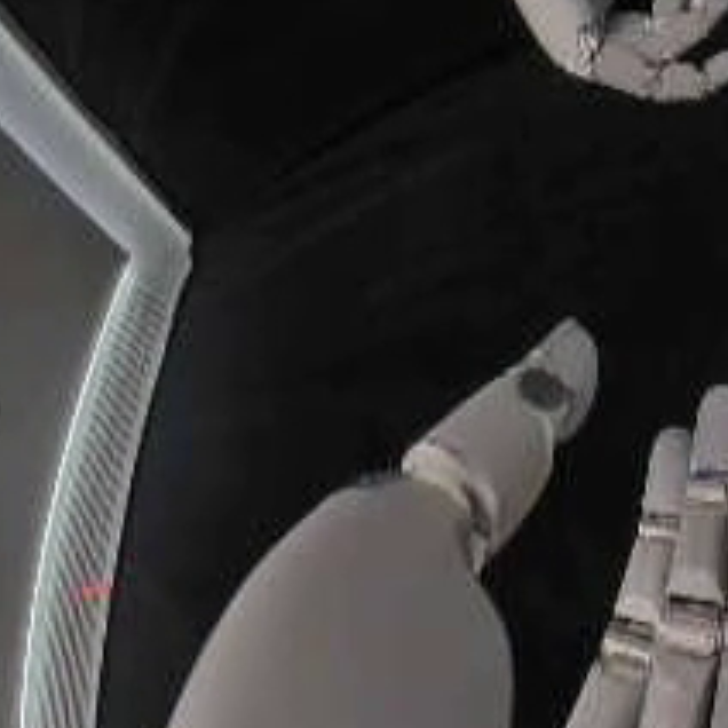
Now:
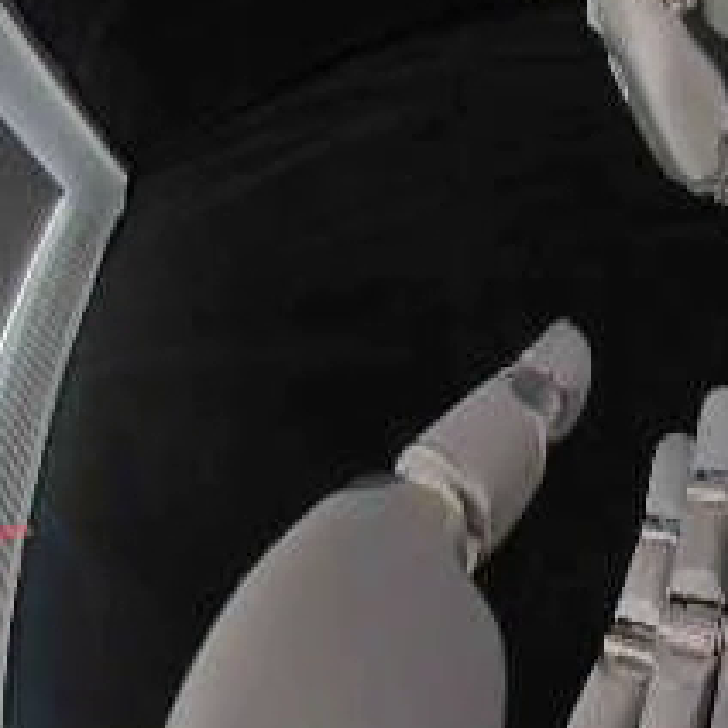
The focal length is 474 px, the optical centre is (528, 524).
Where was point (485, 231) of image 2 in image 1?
[565, 264]
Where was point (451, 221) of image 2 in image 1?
[528, 256]
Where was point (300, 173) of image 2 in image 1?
[365, 220]
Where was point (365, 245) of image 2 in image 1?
[440, 287]
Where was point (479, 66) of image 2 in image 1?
[537, 96]
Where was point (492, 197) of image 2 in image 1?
[568, 228]
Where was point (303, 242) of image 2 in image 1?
[375, 289]
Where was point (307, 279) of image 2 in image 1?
[383, 327]
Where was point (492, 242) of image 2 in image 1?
[573, 274]
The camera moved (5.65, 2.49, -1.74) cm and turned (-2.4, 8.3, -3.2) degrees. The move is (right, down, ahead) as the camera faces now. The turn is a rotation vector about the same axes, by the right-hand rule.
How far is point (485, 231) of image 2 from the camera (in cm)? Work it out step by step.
Match in image 1: (565, 264)
Lens distortion: too large to triangulate
Depth ~ 90.8 cm
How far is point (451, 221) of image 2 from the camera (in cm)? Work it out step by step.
Match in image 1: (528, 256)
Lens distortion: too large to triangulate
Depth ~ 93.6 cm
